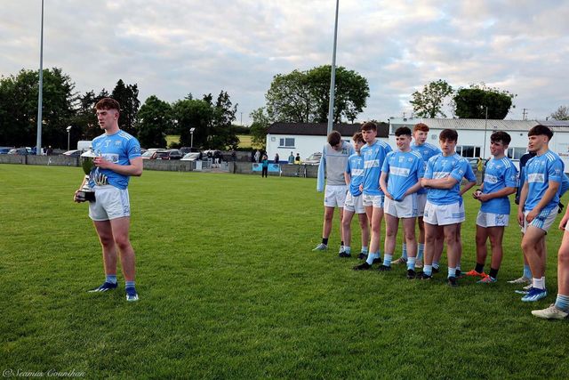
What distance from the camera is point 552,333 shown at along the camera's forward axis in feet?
13.6

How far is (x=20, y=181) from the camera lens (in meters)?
19.3

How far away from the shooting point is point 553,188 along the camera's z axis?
5039mm

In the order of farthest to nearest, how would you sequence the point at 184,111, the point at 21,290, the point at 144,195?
1. the point at 184,111
2. the point at 144,195
3. the point at 21,290

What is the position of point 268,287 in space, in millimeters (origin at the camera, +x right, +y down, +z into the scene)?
(-198, 1179, 5305)

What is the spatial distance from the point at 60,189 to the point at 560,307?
53.7ft

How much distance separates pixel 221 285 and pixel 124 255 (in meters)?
1.24

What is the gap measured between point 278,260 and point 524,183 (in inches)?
138

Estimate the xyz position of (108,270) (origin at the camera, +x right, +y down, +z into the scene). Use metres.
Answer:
(-2.05, 0.93, 5.10)

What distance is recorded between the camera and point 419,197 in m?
6.55

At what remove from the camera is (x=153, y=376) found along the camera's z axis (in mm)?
3174

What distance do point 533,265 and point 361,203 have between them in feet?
8.61

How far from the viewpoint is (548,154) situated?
206 inches

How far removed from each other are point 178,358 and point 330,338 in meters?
1.31

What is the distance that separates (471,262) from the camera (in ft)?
23.5

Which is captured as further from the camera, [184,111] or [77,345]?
[184,111]

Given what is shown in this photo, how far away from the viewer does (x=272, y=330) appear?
4.04 meters

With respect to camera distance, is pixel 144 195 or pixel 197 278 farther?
pixel 144 195

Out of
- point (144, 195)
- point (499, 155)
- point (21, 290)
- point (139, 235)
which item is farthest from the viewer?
point (144, 195)

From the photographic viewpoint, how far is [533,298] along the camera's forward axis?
510cm

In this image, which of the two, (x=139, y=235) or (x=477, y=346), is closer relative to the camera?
(x=477, y=346)

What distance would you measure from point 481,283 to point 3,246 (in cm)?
721

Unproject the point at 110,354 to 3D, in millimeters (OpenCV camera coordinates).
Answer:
(-1372, 1299, 3473)
